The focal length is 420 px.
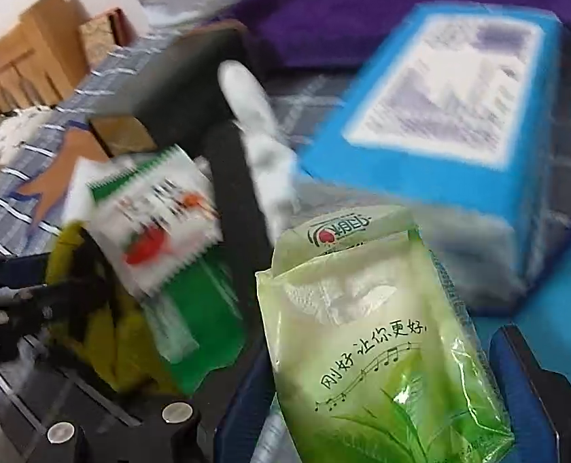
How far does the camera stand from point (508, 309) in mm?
148

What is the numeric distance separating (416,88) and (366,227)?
0.280ft

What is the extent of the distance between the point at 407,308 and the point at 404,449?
3.6 cm

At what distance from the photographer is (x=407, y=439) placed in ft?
0.290

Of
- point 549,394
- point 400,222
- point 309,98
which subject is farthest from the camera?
point 309,98

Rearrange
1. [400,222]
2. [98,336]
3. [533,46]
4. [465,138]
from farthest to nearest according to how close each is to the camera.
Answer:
[98,336], [533,46], [465,138], [400,222]

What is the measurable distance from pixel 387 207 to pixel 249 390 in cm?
6.4

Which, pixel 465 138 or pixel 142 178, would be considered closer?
pixel 465 138

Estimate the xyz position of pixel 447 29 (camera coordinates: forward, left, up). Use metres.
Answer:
(0.190, -0.081, 0.108)

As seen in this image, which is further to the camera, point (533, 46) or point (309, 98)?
point (309, 98)

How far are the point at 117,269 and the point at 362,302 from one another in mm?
118

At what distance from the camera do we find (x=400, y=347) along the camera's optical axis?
97 millimetres

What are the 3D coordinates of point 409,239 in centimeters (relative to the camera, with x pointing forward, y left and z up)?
(11.3, -3.4, -0.2)

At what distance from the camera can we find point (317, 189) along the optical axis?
0.160 m

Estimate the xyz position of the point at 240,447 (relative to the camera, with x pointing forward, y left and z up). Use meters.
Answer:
(0.080, 0.012, -0.045)

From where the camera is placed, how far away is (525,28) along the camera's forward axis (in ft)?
0.559

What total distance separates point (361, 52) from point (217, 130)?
4.96 inches

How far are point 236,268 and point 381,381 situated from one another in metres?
0.092

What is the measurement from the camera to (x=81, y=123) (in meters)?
0.438

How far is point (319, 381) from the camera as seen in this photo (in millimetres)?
99

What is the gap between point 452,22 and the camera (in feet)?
0.638

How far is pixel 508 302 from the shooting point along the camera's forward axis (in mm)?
149

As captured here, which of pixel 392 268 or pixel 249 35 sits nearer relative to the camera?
pixel 392 268
